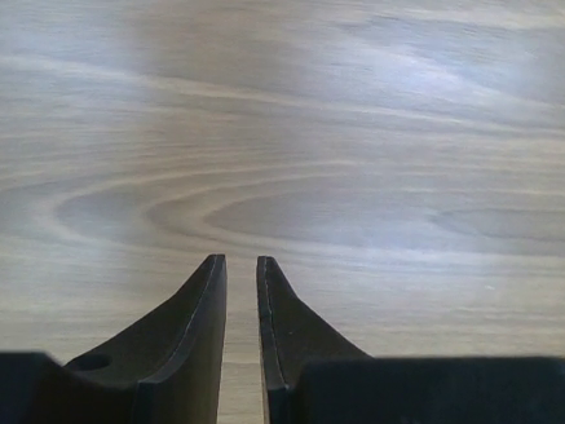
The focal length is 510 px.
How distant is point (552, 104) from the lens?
0.214 m

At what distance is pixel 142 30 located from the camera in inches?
6.89

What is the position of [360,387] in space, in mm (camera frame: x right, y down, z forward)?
(5, 11, 33)

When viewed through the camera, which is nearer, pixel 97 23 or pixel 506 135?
pixel 97 23

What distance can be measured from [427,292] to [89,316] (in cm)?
14.5

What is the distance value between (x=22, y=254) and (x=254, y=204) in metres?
0.091

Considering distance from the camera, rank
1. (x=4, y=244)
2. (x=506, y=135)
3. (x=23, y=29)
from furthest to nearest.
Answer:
(x=506, y=135), (x=4, y=244), (x=23, y=29)

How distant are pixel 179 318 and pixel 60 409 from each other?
56mm

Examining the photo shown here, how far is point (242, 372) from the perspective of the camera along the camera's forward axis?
0.734 ft

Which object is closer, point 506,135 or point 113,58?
point 113,58

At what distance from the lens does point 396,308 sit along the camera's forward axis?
0.229 metres

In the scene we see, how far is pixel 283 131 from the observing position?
195mm

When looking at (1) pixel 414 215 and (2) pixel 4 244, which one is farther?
(1) pixel 414 215

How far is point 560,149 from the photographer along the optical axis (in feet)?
0.726

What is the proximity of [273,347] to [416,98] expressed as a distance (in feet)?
0.484

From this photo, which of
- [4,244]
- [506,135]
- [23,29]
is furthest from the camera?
[506,135]

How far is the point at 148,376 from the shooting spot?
6.1 cm

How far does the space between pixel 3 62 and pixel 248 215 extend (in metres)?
0.104

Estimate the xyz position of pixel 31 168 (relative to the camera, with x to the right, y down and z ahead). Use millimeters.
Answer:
(-92, -16, 181)

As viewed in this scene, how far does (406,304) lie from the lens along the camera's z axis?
0.229 m

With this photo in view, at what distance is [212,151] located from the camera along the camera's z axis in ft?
0.631

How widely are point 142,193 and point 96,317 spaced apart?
2.20 inches

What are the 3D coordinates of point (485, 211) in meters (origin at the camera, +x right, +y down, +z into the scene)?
(0.088, 0.000, 0.223)
